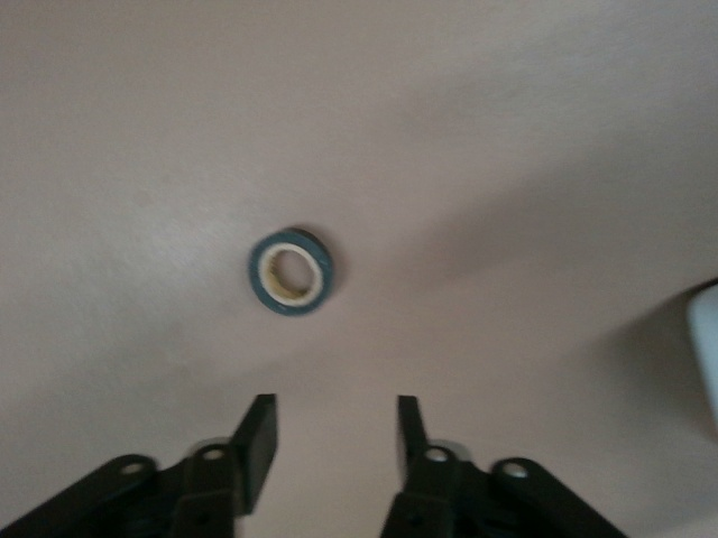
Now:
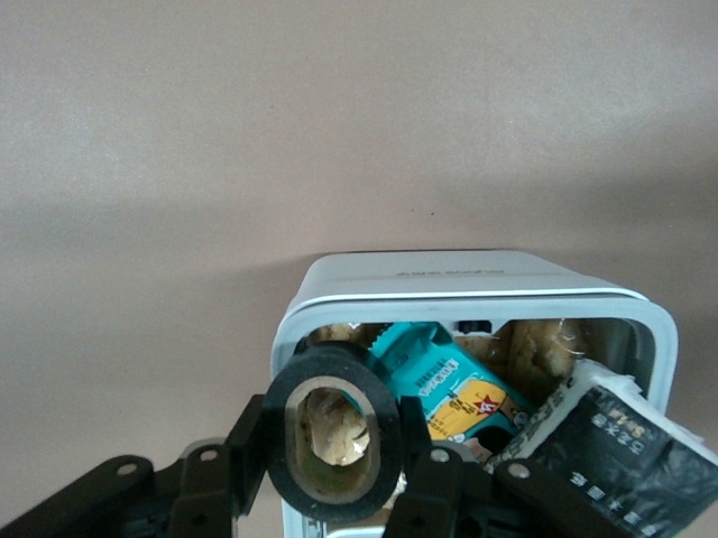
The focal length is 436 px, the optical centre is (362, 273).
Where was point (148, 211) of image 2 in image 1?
[524, 312]
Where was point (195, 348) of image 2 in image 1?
[590, 413]
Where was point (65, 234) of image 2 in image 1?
[456, 358]
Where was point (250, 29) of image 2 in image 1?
[580, 123]
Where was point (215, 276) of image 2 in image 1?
[596, 345]
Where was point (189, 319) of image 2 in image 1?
[579, 391]
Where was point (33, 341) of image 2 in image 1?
hidden
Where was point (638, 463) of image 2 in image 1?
out of view
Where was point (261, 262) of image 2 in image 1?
[636, 318]
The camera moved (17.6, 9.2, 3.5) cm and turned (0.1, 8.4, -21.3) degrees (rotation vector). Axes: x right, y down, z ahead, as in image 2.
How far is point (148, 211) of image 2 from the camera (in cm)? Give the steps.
Same point in image 1: (524, 312)
Lens distortion: small
With the camera's turn undone = (524, 312) rotated by (-0.1, -8.4, 21.3) degrees = (432, 354)
Parallax in x = 432 - 148 = 284 px
Pixels from centre = 432 - 362 = 70 px
Depth = (focal length * move right - pixels from centre * move ahead) / parallax = (436 * 17.6 - 70 * 3.5) / 284 = (7673.6 - 245) / 284 = 7428.6 / 284 = 26.2 cm
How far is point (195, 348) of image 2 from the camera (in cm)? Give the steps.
Same point in image 1: (590, 413)
Lens distortion: small
With the camera's turn undone = (590, 413) rotated by (-0.1, -8.4, 21.3) degrees = (454, 465)
Parallax in x = 454 - 195 = 259 px
Pixels from centre = 454 - 362 = 92 px
Depth = (focal length * move right - pixels from centre * move ahead) / parallax = (436 * 17.6 - 92 * 3.5) / 259 = (7673.6 - 322) / 259 = 7351.6 / 259 = 28.4 cm
